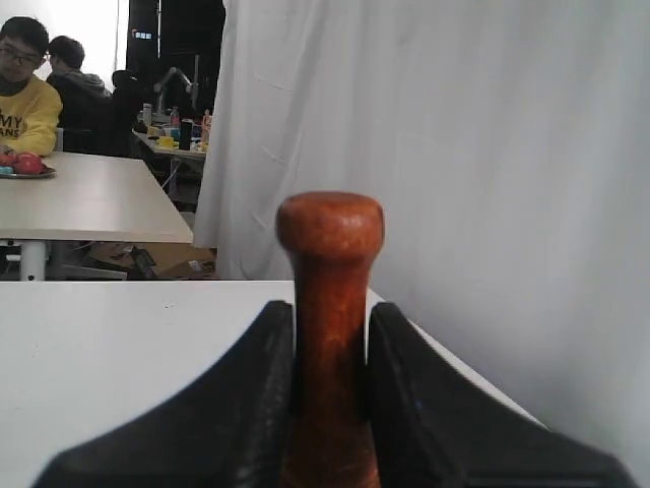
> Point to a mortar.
no mortar in this image
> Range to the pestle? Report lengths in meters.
roughly 0.104 meters
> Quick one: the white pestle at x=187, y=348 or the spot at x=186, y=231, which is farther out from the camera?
no white pestle in this image
